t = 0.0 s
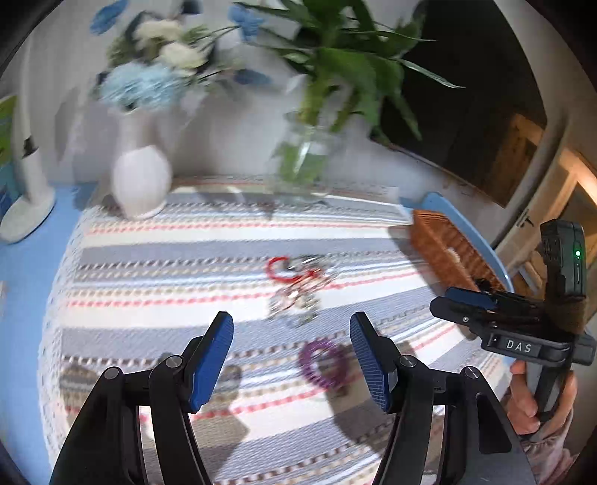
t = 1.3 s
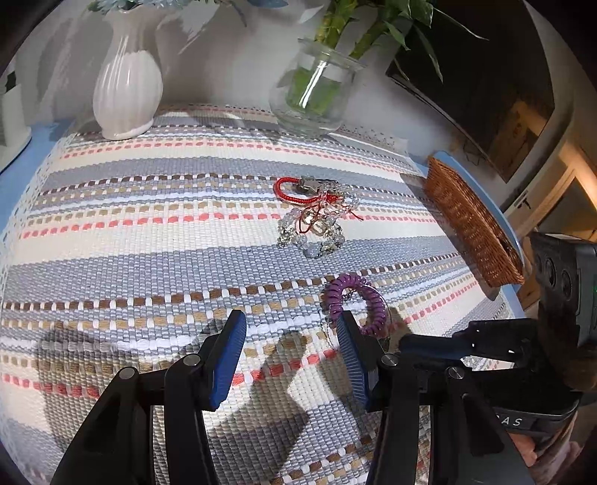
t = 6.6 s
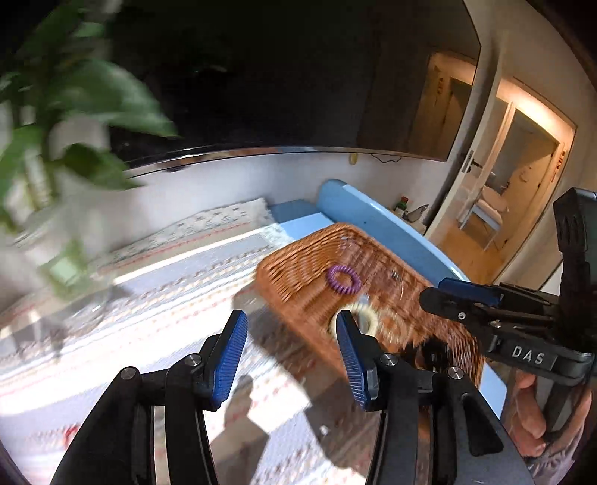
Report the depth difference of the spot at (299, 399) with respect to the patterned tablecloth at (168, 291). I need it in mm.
-57mm
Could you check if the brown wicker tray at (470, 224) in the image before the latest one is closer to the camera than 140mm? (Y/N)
N
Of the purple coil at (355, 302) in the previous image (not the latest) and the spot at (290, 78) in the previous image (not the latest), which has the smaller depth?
the purple coil at (355, 302) in the previous image (not the latest)
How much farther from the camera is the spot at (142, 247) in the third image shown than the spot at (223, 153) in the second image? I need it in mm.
55mm
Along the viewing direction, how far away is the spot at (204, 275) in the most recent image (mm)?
292mm
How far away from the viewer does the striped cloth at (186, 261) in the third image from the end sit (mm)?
269mm
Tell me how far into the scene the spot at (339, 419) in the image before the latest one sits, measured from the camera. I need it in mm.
118mm
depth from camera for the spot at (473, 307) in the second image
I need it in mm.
240mm
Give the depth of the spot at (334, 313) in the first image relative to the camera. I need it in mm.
279mm
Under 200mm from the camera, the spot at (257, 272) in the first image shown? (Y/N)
N
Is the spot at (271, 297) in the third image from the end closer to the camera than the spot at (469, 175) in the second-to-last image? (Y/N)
Y
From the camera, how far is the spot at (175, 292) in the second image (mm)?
133mm
